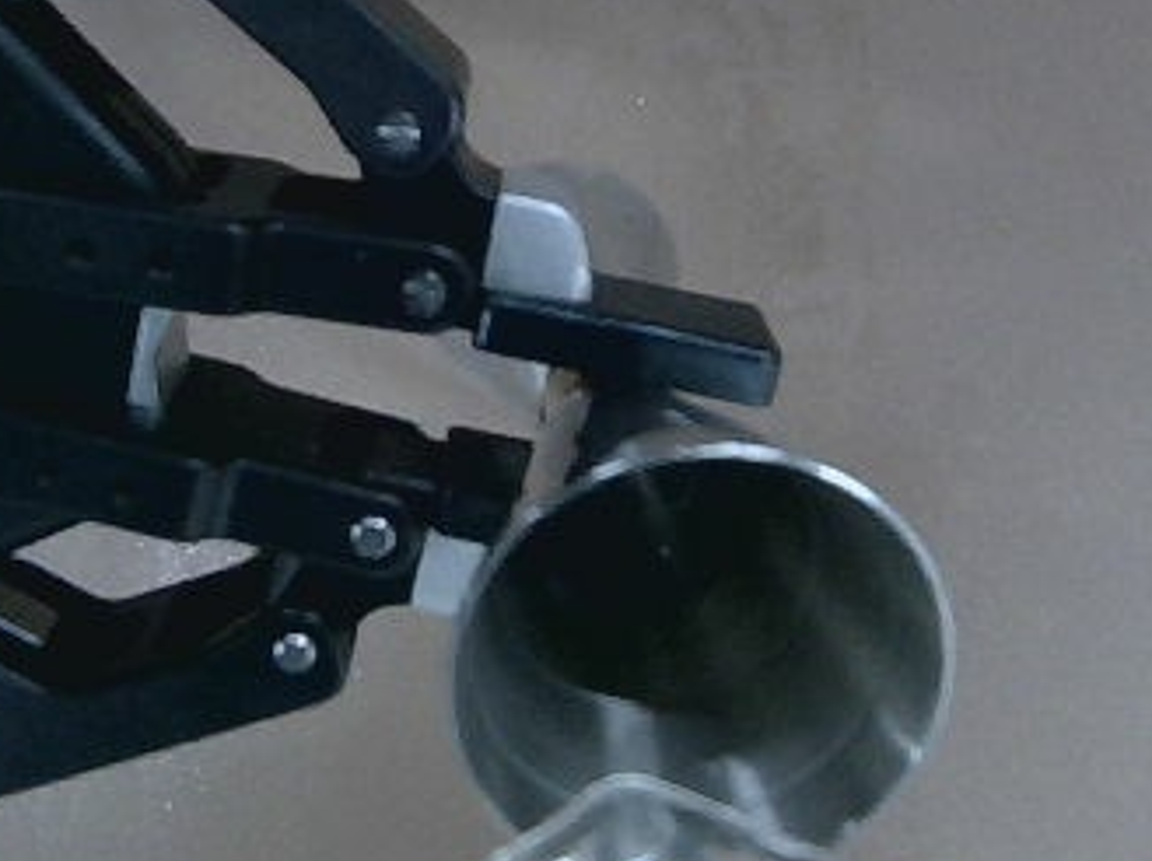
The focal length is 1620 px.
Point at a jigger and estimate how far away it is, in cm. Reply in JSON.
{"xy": [705, 628], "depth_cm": 18.0}
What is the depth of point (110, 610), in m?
0.224
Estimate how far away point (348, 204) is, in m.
0.195
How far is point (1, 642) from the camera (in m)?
0.211
